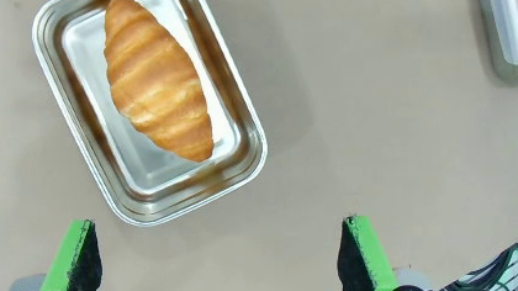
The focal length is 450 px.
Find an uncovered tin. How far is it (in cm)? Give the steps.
Pixel: (225, 153)
Edge pixels: (70, 127), (229, 55)
Apparent size = √((229 - 70)² + (127 - 55)²) = 175 px
True size ≈ 14.1 cm
Distance = focal length × true size / apparent size = 450 × 14.1 / 175 = 36.3 cm
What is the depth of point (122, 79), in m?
0.332
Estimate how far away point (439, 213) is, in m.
0.412
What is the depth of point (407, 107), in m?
0.398
